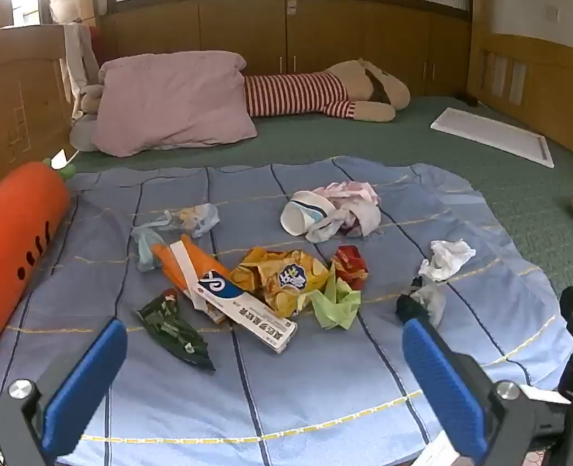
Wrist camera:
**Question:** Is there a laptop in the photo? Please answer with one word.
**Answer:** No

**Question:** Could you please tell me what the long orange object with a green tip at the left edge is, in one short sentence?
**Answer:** It looks like a carrot-shaped plush toy.

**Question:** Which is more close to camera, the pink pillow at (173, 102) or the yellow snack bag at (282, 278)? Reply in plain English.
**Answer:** The yellow snack bag.

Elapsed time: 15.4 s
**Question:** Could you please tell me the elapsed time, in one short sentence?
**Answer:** The elapsed time is 15.4 s.

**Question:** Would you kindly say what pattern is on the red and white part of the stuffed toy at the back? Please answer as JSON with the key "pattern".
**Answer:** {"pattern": "stripes"}

